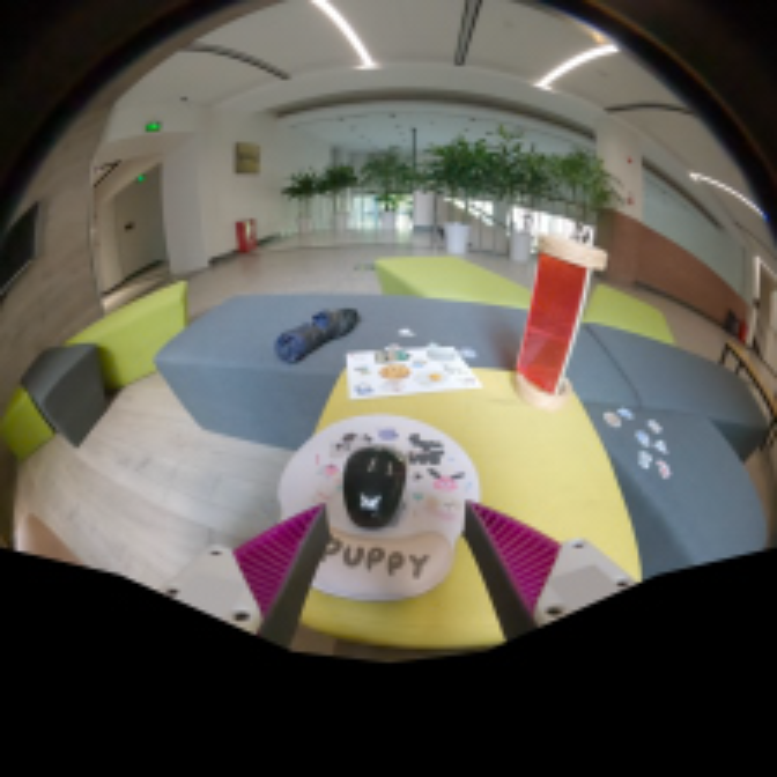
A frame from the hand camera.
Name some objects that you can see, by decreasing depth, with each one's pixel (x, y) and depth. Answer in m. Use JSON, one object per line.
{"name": "green potted plant", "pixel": [303, 189], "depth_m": 5.086}
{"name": "green potted plant", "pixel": [334, 182], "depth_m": 5.021}
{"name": "green potted plant", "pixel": [386, 178], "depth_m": 4.959}
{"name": "red fire extinguisher box", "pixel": [244, 230], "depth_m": 4.226}
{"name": "green potted plant", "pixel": [459, 171], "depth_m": 2.954}
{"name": "green potted plant", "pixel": [587, 189], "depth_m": 2.779}
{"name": "green upholstered bench", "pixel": [456, 279], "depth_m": 1.154}
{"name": "blue folded umbrella", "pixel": [300, 341], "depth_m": 0.614}
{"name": "red cylindrical lamp", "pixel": [563, 268], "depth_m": 0.328}
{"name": "black computer mouse", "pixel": [372, 476], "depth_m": 0.275}
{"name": "white mouse pad", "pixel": [414, 553], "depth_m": 0.233}

